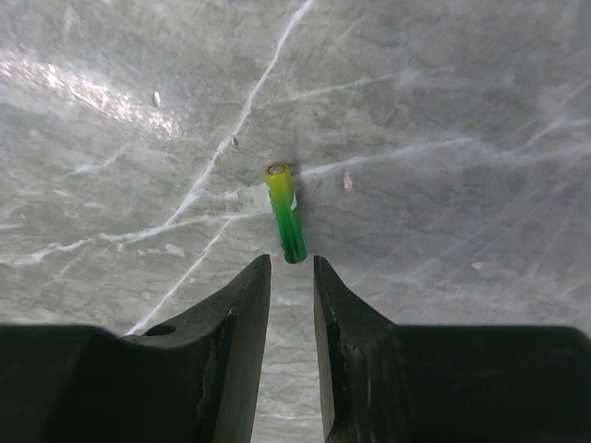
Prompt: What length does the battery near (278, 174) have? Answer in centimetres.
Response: 4.4cm, roughly.

